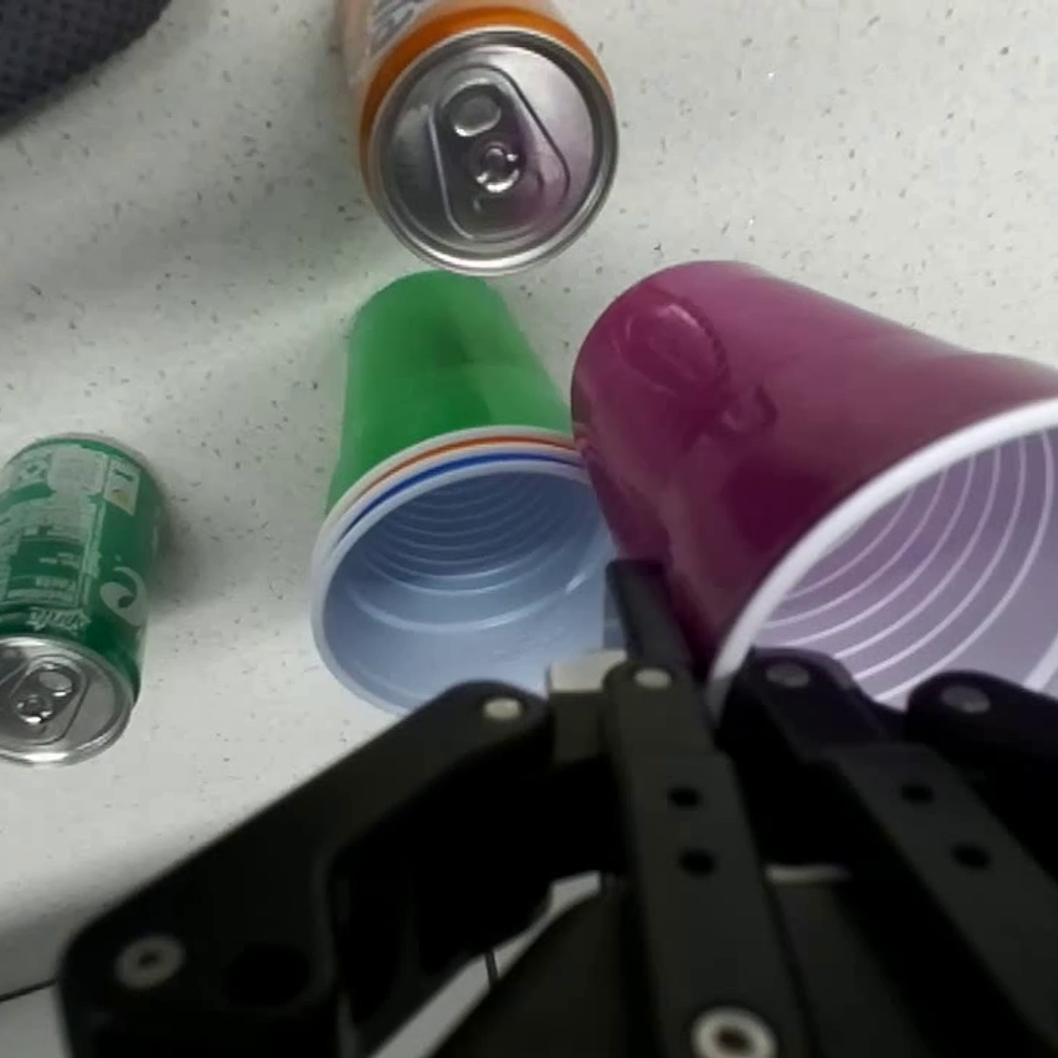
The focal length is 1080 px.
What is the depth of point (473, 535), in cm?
32.7
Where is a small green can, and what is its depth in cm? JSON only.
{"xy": [40, 648], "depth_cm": 30.4}
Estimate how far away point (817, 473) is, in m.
0.132
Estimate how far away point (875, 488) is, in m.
0.124
